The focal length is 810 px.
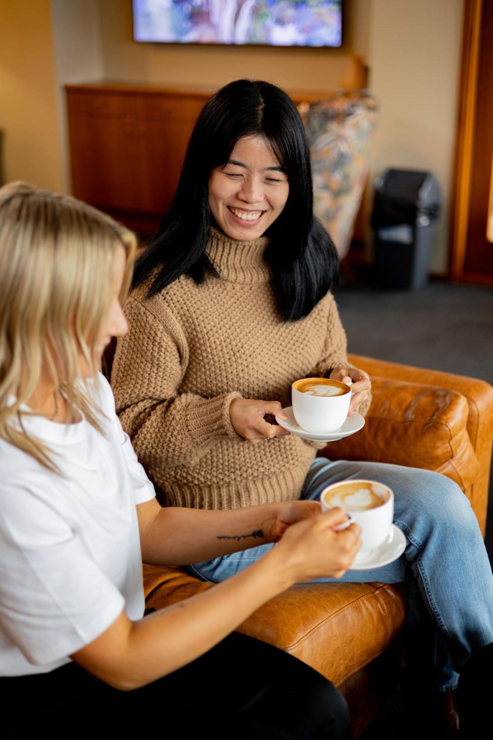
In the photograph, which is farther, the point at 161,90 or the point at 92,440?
the point at 161,90

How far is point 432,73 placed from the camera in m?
4.58

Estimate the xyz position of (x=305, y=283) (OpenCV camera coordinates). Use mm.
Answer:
(122, -178, 1674)

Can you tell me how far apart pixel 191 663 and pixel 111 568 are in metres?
0.19

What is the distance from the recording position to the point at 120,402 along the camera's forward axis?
1.53 metres

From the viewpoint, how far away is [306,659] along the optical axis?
1.32m

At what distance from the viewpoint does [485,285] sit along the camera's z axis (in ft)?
15.9

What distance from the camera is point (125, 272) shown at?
1025mm

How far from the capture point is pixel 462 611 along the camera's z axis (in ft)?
4.93

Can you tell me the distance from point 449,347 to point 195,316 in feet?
8.71

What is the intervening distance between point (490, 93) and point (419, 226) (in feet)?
2.62

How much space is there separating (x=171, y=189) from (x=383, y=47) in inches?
74.4

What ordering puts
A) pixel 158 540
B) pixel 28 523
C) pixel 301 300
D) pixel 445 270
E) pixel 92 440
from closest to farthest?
pixel 28 523 → pixel 92 440 → pixel 158 540 → pixel 301 300 → pixel 445 270

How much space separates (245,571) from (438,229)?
417 cm

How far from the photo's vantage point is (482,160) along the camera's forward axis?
4.61 m

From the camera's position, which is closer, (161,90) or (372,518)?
(372,518)

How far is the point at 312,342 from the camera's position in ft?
5.62

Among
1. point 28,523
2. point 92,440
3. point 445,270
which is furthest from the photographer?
point 445,270

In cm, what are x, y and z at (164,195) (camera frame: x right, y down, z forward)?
(-61, -128, 600)

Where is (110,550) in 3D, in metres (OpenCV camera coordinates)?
(-0.18, 0.24, 1.08)

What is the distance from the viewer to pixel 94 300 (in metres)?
0.93

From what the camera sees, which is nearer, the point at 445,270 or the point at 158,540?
the point at 158,540

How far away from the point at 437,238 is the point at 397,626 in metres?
3.69
